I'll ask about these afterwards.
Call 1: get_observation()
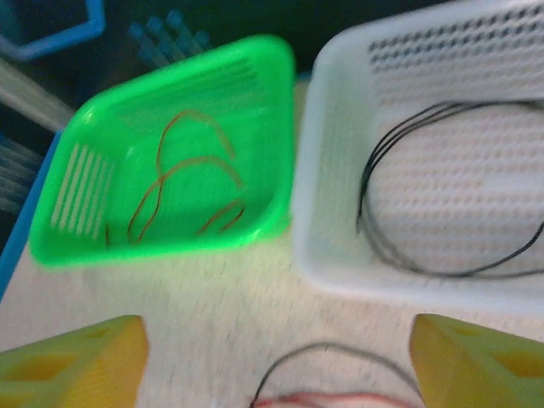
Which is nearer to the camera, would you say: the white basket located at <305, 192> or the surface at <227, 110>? The white basket located at <305, 192>
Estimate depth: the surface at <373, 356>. Approximately 31.9 centimeters
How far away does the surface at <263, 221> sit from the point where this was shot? Approximately 31.2 centimeters
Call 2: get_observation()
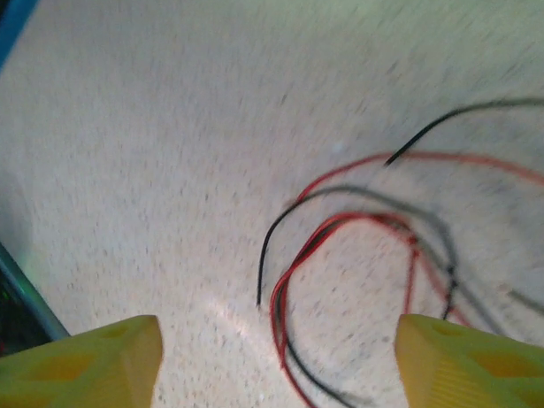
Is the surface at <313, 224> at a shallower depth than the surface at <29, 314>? Yes
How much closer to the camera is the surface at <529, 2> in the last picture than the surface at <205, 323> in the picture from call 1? 18.0 centimeters
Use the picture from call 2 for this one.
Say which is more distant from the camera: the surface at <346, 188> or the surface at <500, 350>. The surface at <346, 188>
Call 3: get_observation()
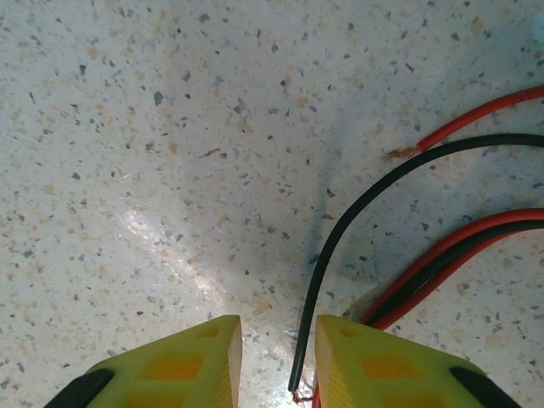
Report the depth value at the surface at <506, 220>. Approximately 9.9 centimeters
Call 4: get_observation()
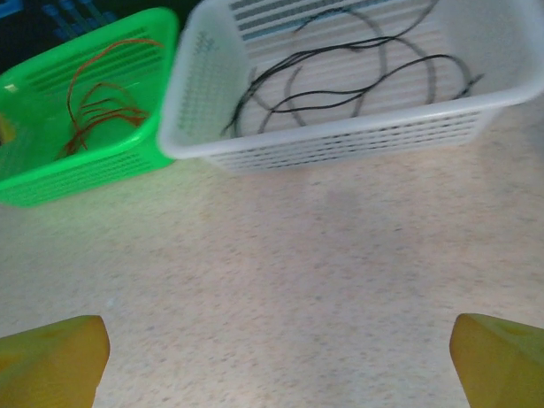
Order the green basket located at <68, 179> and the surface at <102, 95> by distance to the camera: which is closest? The green basket located at <68, 179>
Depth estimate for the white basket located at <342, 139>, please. Approximately 32.1 centimeters
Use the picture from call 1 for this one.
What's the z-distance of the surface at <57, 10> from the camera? Approximately 49.4 centimeters
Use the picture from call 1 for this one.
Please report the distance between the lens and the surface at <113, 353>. Approximately 7.6 centimeters
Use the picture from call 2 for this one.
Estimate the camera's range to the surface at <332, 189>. Approximately 25.7 centimeters
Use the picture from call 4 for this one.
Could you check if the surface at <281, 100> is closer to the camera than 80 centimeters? Yes
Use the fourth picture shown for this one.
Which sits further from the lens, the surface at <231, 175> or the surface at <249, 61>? The surface at <249, 61>
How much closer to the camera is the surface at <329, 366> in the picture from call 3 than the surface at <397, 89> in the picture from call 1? 31.4 centimeters
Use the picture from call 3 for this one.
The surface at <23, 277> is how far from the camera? Approximately 12.5 centimeters
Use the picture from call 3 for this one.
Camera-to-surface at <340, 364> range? Approximately 6.5 centimeters
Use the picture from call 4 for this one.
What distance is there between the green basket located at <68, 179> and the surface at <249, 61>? Approximately 30.1 centimeters
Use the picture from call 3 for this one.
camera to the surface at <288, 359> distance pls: Approximately 11.7 centimeters
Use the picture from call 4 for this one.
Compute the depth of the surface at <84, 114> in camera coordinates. Approximately 60.8 centimeters
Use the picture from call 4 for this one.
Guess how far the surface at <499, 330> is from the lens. Approximately 7.8 centimeters
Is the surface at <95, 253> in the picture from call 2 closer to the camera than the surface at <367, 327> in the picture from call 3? No
